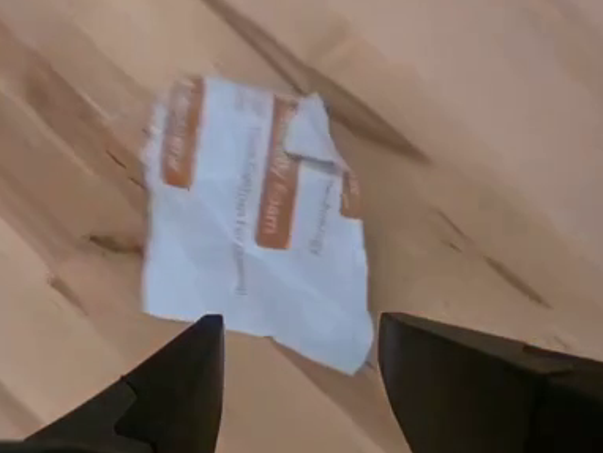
the white printed scrap range from camera: 15.1 centimeters
the white printed scrap - width: 6.8 centimeters
